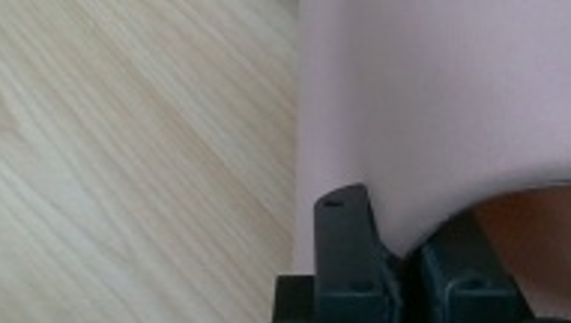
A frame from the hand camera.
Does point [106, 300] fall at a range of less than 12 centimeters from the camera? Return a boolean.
false
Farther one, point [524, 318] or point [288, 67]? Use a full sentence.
Ranking point [524, 318] and point [288, 67] by depth, the farther comes out as point [288, 67].
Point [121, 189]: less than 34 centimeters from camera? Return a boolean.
true
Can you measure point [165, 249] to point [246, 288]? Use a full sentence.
A straight line from point [165, 249] to point [246, 288] would be 2.6 centimeters long.
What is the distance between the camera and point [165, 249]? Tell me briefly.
The camera's distance to point [165, 249] comes out to 18.7 centimeters.
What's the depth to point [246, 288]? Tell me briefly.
Measured from the camera, point [246, 288] is 18.4 centimeters away.
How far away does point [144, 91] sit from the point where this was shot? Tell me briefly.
Point [144, 91] appears at a camera distance of 19.6 centimeters.
